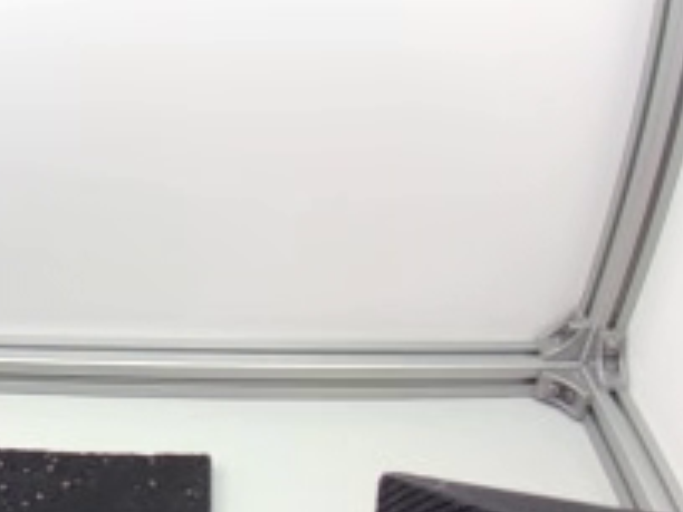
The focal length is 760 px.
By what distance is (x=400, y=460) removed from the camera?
632 millimetres

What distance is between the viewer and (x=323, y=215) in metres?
0.64

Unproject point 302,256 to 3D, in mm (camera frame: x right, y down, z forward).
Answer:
(-33, 0, 660)

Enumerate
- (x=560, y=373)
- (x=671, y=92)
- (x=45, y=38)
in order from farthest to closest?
1. (x=560, y=373)
2. (x=671, y=92)
3. (x=45, y=38)

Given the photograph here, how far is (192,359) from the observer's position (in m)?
0.66

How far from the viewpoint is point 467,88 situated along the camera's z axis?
60.2 centimetres

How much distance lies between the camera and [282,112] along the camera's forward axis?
58.9cm

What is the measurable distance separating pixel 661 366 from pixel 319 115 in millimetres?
370

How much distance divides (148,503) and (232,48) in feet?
1.15

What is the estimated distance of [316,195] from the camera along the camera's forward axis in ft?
2.07

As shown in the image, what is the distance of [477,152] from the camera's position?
0.63 metres

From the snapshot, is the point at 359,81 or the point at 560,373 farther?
the point at 560,373

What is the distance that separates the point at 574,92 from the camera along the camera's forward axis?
24.25 inches

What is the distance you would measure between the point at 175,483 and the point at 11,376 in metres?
0.19

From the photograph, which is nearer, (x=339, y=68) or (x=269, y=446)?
(x=339, y=68)

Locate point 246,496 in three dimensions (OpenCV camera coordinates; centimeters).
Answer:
(-7.0, 18.9, 57.4)

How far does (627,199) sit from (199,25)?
1.270ft

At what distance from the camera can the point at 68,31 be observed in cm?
52.4

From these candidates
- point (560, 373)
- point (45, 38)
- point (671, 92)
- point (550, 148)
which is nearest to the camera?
point (45, 38)

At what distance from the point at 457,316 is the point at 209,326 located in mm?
233

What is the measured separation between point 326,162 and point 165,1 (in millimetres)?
182

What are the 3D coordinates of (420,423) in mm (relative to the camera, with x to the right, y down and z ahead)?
(74, 148, 674)

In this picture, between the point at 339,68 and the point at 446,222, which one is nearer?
the point at 339,68
